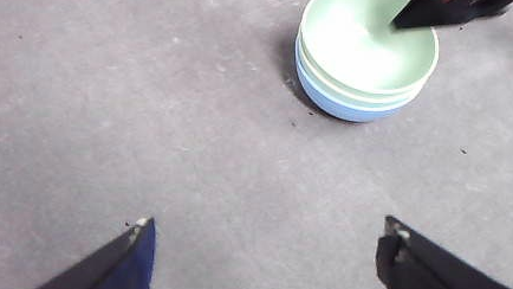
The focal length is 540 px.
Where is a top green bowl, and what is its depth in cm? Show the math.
Location: (350, 43)
Edges: (301, 28), (437, 51)
Size in pixels = √((437 - 301)² + (51 - 28)²) = 138 px
Physical size ≈ 13.7 cm
Distance from the camera = focal length × physical size / size in pixels = 540 × 13.7 / 138 = 53.6 cm
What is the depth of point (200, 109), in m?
0.557
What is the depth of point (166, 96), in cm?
56.0
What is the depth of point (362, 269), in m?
0.484
